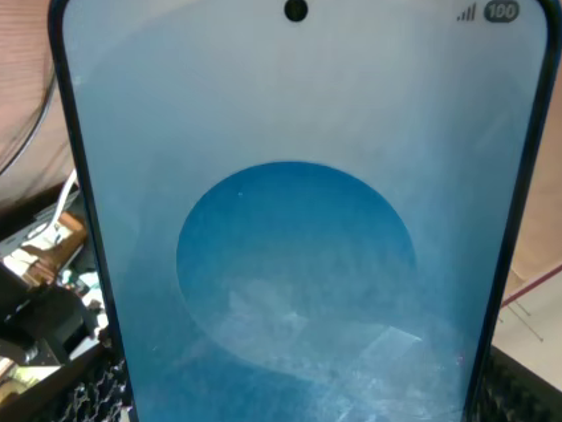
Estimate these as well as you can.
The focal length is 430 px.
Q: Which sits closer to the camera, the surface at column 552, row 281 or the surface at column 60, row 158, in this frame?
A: surface at column 60, row 158
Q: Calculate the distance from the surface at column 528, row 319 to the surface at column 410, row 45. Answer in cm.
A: 335.7
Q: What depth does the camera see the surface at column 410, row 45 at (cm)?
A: 6.4
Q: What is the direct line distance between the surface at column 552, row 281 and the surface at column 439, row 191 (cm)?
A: 339.7
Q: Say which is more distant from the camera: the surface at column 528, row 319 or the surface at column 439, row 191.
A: surface at column 528, row 319
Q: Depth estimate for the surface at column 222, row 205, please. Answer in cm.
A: 7.7
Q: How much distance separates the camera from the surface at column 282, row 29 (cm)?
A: 6.5
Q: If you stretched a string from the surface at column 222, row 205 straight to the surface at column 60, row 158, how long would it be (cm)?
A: 54.8
